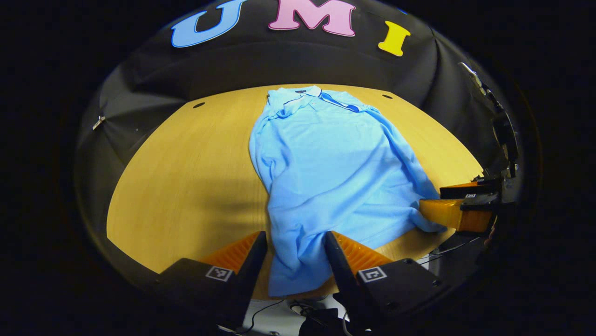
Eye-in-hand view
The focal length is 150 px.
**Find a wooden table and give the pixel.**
<186, 177>

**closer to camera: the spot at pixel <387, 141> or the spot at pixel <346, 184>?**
spot at pixel <346, 184>

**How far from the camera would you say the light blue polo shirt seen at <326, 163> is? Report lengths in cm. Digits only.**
20.9

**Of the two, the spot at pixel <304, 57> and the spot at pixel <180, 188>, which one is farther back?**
spot at pixel <304, 57>

